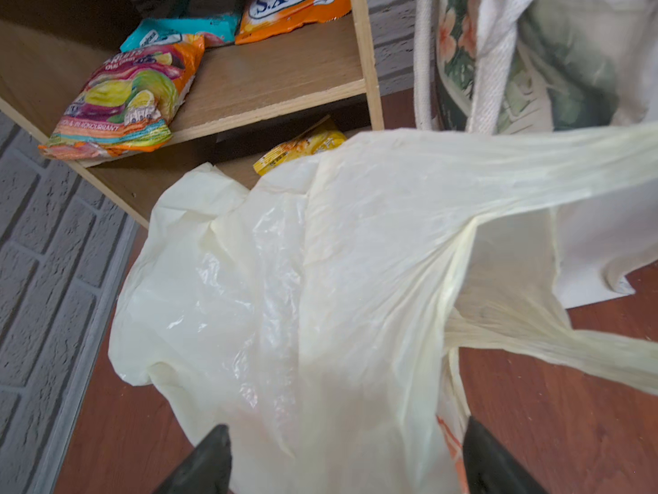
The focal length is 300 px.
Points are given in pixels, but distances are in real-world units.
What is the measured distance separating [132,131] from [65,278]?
1.084ft

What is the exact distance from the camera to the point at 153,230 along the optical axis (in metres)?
0.23

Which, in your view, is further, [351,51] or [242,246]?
[351,51]

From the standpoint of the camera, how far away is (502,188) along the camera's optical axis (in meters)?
0.09

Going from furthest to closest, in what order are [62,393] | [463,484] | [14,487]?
[62,393] → [14,487] → [463,484]

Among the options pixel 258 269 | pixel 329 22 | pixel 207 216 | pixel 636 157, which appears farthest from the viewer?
pixel 329 22

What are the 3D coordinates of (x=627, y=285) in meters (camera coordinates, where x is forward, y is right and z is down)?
(0.273, 0.291, 0.035)

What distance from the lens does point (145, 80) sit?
296 mm

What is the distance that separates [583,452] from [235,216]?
315 mm

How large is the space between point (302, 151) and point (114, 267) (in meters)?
0.39

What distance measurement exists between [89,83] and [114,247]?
1.069 feet

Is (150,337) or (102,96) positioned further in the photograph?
(102,96)

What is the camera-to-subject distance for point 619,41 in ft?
0.38

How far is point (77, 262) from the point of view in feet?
1.65

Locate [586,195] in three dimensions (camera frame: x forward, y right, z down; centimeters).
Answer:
(8.0, 7.2, -1.3)

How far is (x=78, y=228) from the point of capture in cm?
51.8

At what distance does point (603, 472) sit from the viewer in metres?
0.21

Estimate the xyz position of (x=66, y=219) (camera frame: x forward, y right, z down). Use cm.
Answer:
(50.4, -40.8, -3.9)

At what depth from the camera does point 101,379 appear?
0.40 m

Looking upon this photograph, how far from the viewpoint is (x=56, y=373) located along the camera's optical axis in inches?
17.52

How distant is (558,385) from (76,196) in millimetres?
702

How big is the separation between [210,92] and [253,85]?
5.1 centimetres
